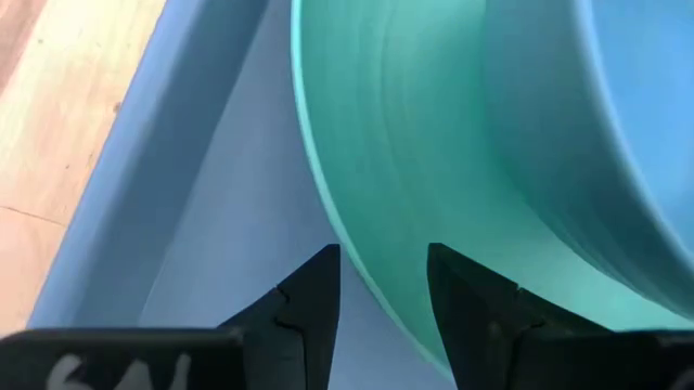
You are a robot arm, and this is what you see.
In the wrist camera image, the vertical offset of the plate located at <411, 129> from the gripper's pointing line is 3 cm up.
Relative to the end effector, the plate located at <411, 129> falls on the right.
The approach-axis offset between the TCP and the plate located at <411, 129> is 3 cm.
